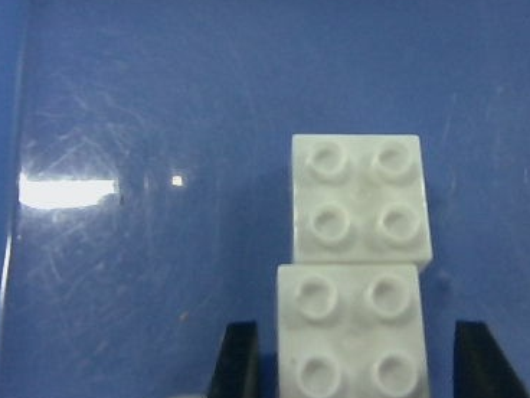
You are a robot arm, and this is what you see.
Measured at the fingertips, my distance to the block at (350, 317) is 2 cm.
